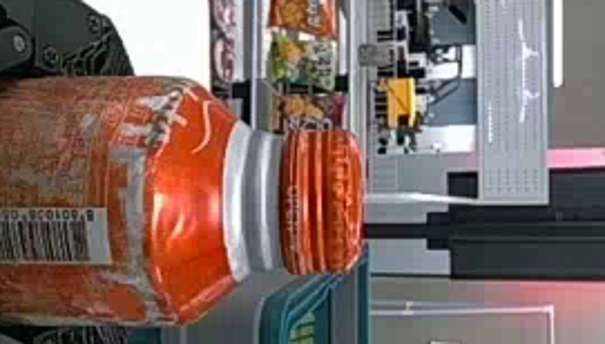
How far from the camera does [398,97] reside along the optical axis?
7.344 metres

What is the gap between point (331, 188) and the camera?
121 millimetres

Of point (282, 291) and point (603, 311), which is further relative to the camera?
point (603, 311)

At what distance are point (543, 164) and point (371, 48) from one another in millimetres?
599

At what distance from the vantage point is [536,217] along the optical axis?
135.8cm

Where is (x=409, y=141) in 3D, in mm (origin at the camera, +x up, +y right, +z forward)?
(486, 1756, 7923)

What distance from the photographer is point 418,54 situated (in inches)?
326.76

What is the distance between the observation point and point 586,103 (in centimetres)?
462.8

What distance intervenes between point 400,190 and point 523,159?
2.583ft

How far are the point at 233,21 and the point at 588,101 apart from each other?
4191 millimetres

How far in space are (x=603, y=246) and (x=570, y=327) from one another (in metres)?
0.830

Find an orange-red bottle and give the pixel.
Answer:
(77, 193)

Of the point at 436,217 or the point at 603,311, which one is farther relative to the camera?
the point at 603,311

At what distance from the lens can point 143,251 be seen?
0.109m

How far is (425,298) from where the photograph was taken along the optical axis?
2.155m

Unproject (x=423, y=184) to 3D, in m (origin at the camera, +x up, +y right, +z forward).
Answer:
(-0.056, 0.533, 2.127)

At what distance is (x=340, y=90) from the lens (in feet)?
5.162

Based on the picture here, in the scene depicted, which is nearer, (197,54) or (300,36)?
(197,54)
